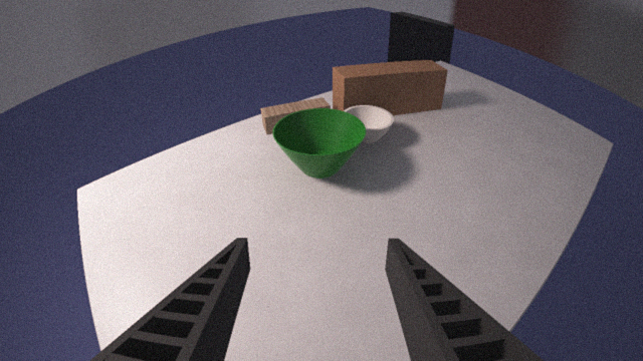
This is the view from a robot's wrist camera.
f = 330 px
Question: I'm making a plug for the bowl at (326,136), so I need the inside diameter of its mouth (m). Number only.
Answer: 0.12

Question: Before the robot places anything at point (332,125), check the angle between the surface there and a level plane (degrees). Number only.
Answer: 61

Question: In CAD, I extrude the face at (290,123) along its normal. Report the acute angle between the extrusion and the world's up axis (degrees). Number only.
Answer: 64

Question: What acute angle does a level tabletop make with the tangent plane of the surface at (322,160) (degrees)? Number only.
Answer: 64

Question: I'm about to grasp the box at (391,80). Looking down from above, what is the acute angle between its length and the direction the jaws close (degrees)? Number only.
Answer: 17

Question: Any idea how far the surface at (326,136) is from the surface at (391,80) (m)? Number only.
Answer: 0.16

